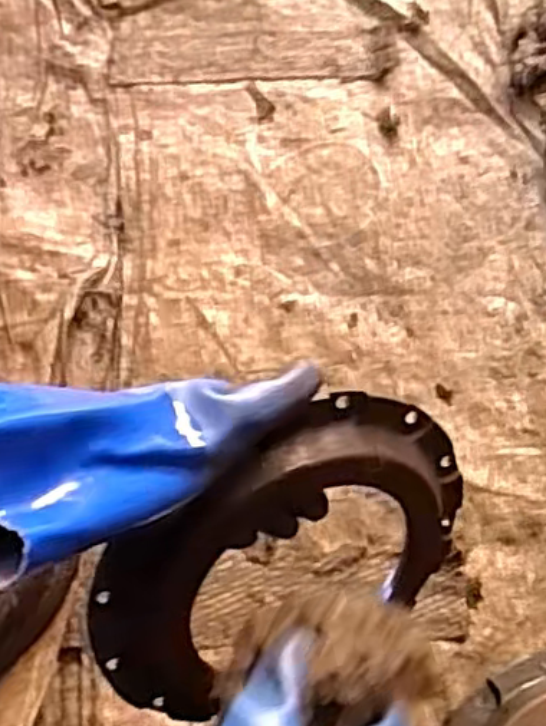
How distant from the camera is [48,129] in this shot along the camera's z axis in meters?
0.841

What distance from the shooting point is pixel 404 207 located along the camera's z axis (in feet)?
2.547

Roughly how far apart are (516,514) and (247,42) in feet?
1.699

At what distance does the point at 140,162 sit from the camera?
818mm

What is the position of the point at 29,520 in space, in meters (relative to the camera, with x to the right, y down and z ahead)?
(-0.095, 0.063, 0.357)

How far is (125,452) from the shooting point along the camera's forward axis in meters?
0.403

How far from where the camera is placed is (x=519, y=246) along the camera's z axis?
0.757m

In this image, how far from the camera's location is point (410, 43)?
846mm

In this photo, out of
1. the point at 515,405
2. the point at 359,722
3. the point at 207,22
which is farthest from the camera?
the point at 207,22

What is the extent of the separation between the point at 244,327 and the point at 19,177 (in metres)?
0.256

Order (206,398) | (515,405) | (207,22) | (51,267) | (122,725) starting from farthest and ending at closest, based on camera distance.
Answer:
(207,22), (51,267), (515,405), (122,725), (206,398)

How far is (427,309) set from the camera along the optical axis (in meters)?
0.739

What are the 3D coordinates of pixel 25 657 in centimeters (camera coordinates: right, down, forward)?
(-17.5, 21.1, 63.8)

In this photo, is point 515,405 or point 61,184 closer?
point 515,405

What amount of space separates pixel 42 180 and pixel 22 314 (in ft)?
0.468

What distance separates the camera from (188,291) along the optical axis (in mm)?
759

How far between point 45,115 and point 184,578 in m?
0.522

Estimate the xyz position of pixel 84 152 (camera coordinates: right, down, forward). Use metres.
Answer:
(-0.169, -0.191, 0.830)

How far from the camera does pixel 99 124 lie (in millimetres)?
841

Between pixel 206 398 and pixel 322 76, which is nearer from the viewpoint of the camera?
pixel 206 398

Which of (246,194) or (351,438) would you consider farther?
(246,194)

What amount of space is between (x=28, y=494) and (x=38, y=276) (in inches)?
17.02

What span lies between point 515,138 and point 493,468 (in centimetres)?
32.5
